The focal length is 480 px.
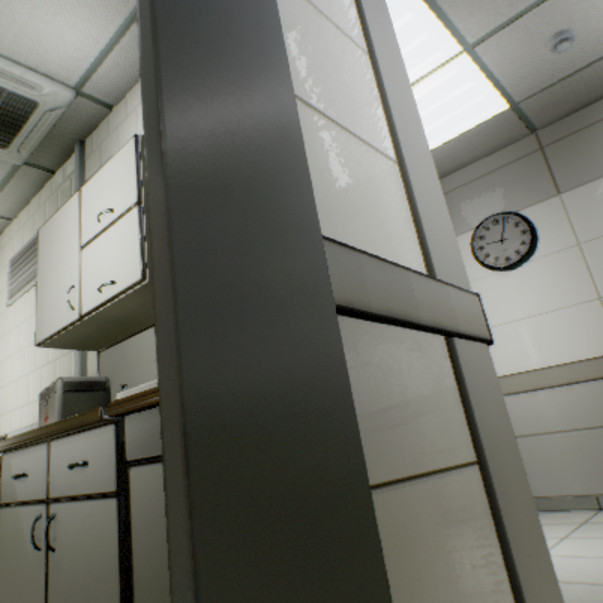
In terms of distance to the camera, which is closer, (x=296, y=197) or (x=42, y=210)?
(x=296, y=197)

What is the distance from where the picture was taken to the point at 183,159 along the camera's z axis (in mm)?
766

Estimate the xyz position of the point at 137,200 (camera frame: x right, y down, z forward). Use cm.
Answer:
(-79, -48, 220)

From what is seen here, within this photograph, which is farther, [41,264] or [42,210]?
[42,210]

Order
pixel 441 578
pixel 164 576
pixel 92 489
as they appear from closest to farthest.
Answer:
1. pixel 441 578
2. pixel 164 576
3. pixel 92 489

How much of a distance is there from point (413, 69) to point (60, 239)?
2.81 metres

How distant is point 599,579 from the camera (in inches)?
93.1

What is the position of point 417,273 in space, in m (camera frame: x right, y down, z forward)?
(0.33, -0.08, 1.43)

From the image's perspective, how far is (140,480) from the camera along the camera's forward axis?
163 cm

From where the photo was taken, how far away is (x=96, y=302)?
7.63 feet

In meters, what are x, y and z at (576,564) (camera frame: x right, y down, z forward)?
(1.38, 1.33, 2.64)

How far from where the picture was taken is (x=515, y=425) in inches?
180

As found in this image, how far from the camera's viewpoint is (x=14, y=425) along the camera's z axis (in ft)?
12.6

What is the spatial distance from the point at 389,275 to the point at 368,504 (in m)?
0.61

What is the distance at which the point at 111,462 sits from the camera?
68.5 inches

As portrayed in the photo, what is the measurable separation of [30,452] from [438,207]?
7.04 ft

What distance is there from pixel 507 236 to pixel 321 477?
4501mm

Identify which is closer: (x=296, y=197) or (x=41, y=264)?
(x=296, y=197)

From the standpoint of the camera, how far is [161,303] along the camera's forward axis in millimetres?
680

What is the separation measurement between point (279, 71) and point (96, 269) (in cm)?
165

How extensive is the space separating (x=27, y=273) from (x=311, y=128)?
374 centimetres

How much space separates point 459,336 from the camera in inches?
60.5

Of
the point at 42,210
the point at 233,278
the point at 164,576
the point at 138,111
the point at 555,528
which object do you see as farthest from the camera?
the point at 42,210
